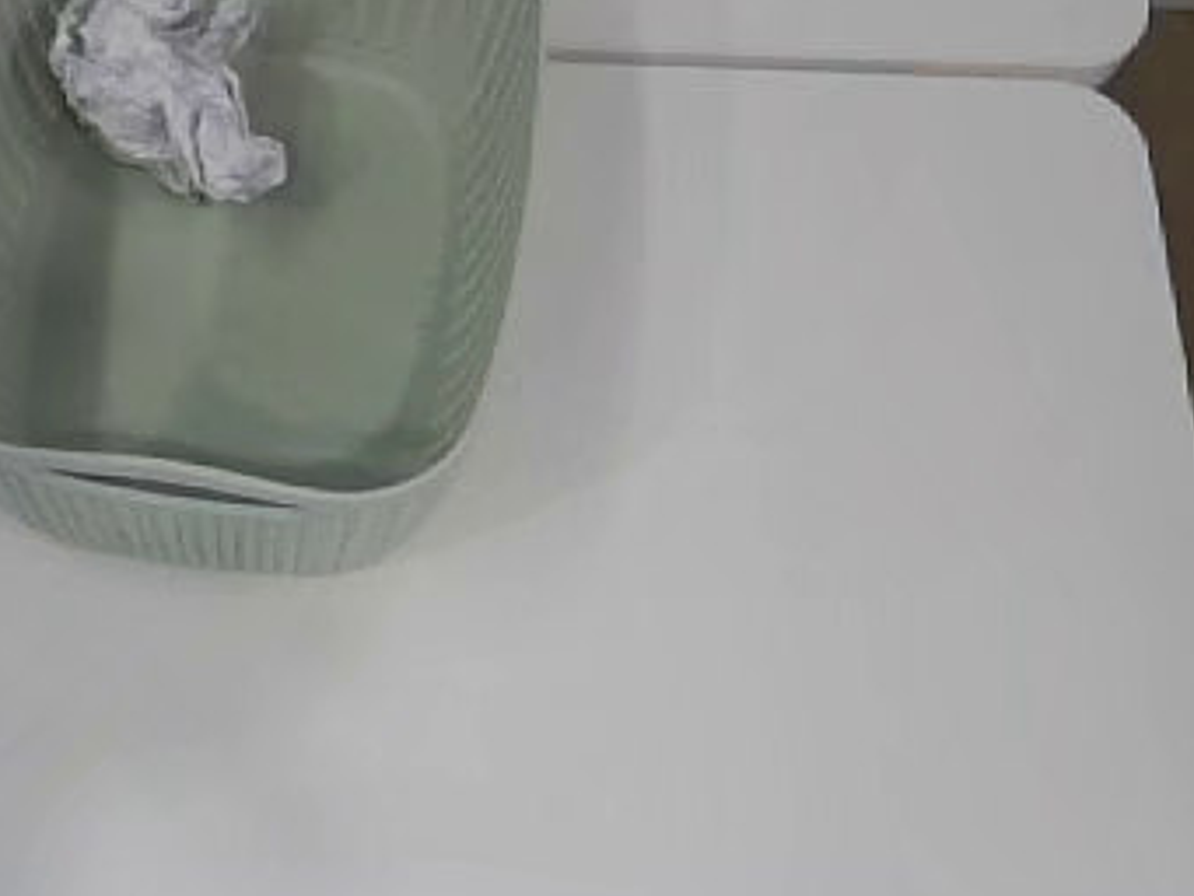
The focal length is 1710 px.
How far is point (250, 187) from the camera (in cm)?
50.2
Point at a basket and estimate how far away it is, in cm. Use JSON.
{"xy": [173, 379], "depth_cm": 52.0}
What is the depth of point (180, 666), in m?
0.495
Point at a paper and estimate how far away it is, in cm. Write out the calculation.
Location: (141, 50)
Edges: (131, 163), (206, 5)
Apparent size = √((206 − 131)² + (163 − 5)²) = 175 px
Real size ≈ 5.4 cm
Distance = focal length × real size / apparent size = 1710 × 5.4 / 175 = 52.8 cm
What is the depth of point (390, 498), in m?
0.426
